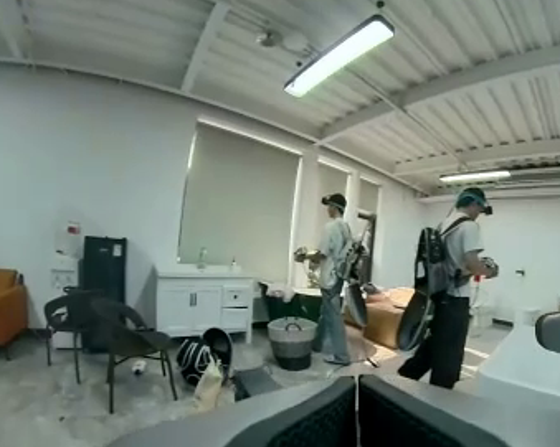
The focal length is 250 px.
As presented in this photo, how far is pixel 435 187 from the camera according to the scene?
4625 millimetres

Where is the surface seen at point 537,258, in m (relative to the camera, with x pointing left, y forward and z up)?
(-4.239, 2.726, -0.473)

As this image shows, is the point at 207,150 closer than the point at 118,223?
No

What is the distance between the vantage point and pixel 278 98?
9.647 ft

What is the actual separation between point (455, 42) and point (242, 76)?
207.1cm

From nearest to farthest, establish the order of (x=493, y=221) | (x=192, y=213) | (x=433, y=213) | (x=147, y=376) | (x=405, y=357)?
(x=147, y=376), (x=405, y=357), (x=192, y=213), (x=493, y=221), (x=433, y=213)

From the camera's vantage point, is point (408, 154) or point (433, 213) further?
point (433, 213)

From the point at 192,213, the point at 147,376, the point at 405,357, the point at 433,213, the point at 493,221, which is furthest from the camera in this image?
the point at 433,213

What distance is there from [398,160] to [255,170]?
8.382 feet

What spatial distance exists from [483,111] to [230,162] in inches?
120.41

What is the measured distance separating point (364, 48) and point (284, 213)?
2.371 meters

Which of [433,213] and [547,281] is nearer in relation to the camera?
[547,281]

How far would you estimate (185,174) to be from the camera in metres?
2.892

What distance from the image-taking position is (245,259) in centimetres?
322.6

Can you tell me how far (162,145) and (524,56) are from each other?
11.537 feet

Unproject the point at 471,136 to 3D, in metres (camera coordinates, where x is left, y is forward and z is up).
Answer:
(-2.471, 2.651, 1.280)

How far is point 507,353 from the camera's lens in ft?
3.130

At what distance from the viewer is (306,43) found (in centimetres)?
170.6

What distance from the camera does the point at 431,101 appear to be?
2.038 meters

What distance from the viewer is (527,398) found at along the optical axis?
57.9 centimetres

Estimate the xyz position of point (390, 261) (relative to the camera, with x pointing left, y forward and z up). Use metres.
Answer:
(-2.133, 4.477, -0.724)

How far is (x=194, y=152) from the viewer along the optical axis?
2.979 meters

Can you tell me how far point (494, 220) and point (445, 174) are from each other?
4.351 feet
